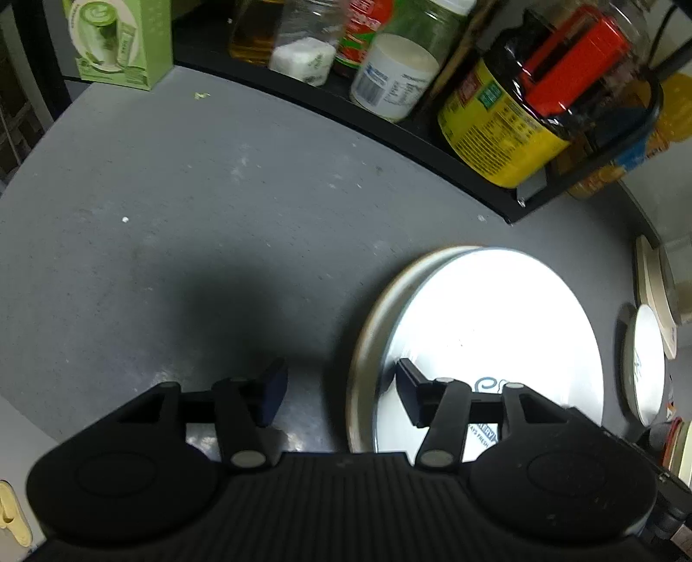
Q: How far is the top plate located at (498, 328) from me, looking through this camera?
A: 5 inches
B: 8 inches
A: B
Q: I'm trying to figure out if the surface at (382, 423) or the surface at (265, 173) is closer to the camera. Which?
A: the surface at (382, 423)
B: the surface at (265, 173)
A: A
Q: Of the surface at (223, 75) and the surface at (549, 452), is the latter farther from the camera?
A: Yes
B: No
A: B
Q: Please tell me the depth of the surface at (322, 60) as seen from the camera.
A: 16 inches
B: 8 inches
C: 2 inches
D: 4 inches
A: B
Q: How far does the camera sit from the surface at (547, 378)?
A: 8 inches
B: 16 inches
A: A
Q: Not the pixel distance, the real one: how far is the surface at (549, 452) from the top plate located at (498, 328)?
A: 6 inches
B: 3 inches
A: A
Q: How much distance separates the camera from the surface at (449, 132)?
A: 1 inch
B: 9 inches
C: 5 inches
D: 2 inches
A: B
